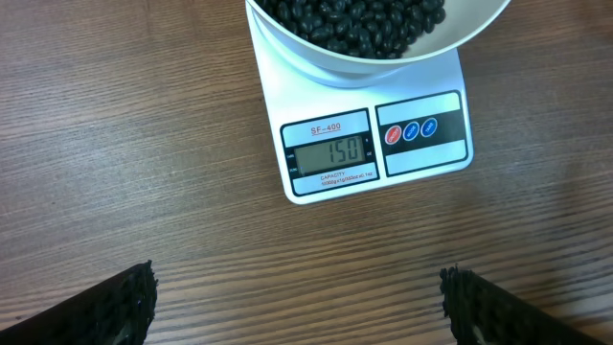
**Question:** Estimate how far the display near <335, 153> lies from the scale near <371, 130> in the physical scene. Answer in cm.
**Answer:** Estimated: 3.2 cm.

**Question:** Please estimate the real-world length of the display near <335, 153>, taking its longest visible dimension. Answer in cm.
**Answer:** 5.1 cm, roughly.

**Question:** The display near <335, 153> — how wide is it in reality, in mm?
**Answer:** The display near <335, 153>: about 20 mm.

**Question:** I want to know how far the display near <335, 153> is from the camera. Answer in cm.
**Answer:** It's roughly 23.6 cm from the lens.

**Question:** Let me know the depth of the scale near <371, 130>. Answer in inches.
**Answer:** About 9.3 in from the camera.

